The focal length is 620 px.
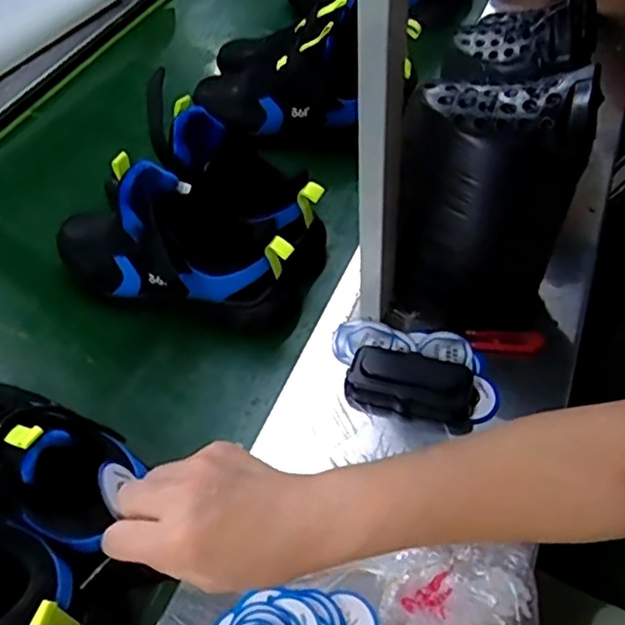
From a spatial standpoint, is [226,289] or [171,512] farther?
[226,289]

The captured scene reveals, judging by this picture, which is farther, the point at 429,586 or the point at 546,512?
the point at 429,586

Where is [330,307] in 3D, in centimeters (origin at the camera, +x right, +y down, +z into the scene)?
(1.9, -0.6, 65.7)

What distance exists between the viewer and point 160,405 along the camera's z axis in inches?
23.32

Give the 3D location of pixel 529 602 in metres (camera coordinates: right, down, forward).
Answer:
(0.146, 0.195, 0.418)

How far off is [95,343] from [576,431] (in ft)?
1.574

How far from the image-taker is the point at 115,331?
0.662 meters

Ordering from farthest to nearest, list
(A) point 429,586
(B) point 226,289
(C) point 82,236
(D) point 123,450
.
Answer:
(C) point 82,236
(B) point 226,289
(D) point 123,450
(A) point 429,586

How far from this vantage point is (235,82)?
0.841 meters

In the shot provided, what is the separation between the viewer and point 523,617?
41.1cm

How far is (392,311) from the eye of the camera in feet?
2.066

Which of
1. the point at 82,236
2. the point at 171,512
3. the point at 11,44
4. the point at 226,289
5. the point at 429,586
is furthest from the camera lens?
the point at 11,44

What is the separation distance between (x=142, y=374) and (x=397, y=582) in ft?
1.071

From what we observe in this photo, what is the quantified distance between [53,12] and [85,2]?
0.056m

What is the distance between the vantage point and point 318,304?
2.213 feet

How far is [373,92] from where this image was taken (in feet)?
1.352

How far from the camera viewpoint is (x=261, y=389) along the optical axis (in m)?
0.599

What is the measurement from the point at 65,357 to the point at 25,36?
0.706 m

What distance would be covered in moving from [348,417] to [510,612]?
197 mm

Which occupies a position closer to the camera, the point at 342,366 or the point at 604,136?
the point at 342,366

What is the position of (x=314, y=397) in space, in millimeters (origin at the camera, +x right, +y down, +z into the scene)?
(2, 78, 569)

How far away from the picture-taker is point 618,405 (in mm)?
381

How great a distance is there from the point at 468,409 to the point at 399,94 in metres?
0.269
